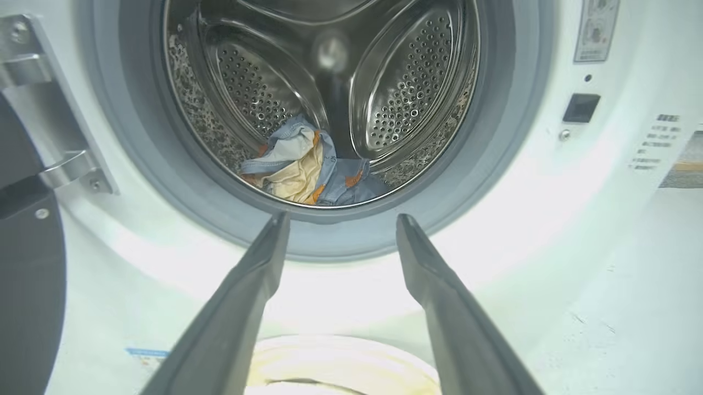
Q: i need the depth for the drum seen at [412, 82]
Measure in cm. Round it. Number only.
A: 52
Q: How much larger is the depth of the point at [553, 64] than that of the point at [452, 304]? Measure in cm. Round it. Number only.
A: 12
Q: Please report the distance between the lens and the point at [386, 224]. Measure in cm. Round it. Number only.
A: 29
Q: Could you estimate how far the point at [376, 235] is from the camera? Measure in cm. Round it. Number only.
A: 28
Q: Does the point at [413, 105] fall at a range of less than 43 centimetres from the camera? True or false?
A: false
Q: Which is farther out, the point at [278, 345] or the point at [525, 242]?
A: point at [278, 345]
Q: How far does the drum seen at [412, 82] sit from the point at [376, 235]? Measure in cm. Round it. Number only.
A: 36
